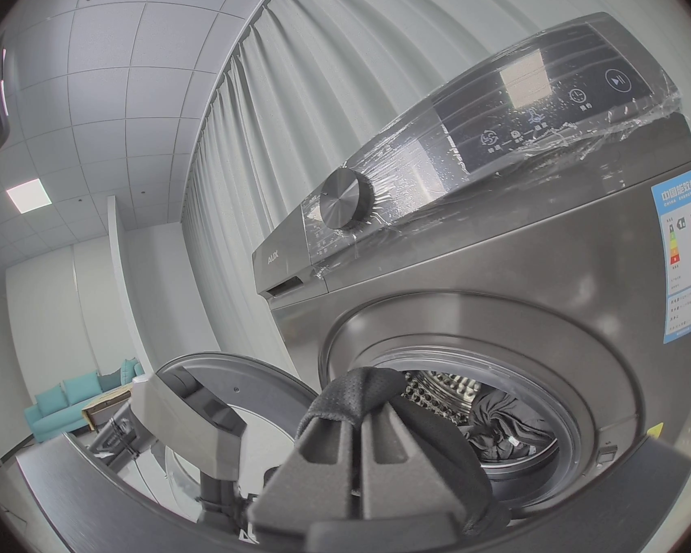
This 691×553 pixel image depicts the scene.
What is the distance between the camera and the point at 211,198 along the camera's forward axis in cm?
196.5

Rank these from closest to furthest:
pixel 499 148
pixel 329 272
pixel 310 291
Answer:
pixel 499 148
pixel 329 272
pixel 310 291

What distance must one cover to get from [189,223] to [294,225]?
13.105 feet

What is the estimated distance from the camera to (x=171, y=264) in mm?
3299

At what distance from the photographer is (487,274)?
0.438 feet

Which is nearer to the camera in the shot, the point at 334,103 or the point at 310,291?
the point at 310,291

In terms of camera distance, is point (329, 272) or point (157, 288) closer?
point (329, 272)

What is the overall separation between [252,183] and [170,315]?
3.33 metres

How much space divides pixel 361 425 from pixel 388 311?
15.9 cm

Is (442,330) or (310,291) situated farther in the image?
(310,291)

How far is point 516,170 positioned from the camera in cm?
9.7

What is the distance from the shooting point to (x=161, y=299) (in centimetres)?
304.7

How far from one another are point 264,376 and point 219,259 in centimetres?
220.4

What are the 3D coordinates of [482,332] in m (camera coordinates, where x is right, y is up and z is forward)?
(0.116, -0.048, 0.156)

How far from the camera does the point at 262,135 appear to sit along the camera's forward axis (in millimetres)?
1089

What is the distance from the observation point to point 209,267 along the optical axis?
255.0 cm

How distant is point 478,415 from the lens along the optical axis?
1.210 ft

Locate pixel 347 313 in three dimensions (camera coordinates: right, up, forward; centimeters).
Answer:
(0.2, -4.4, 25.0)

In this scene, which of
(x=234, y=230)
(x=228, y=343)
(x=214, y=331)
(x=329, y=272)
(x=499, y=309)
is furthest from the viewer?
(x=214, y=331)

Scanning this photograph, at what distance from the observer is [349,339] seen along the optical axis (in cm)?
27.9

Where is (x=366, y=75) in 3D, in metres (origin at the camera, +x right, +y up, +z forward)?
(0.080, 0.822, 0.650)

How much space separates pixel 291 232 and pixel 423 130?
207mm

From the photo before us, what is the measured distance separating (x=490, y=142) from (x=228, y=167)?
1947mm
